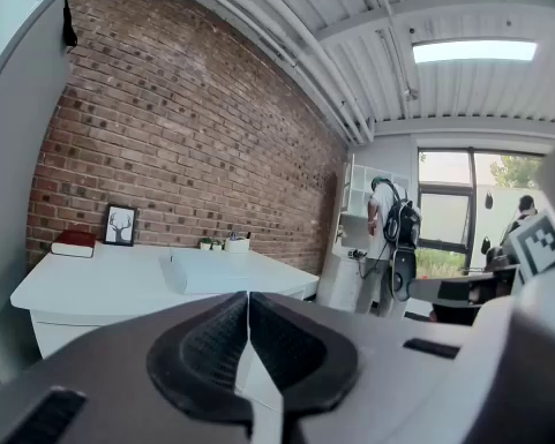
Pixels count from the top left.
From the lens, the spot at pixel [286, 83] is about 5.1 feet away.
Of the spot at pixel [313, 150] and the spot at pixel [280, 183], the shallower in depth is the spot at pixel [280, 183].
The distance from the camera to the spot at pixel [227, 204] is 4.0 feet.
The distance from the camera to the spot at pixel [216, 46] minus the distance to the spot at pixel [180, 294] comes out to 1.4 feet.
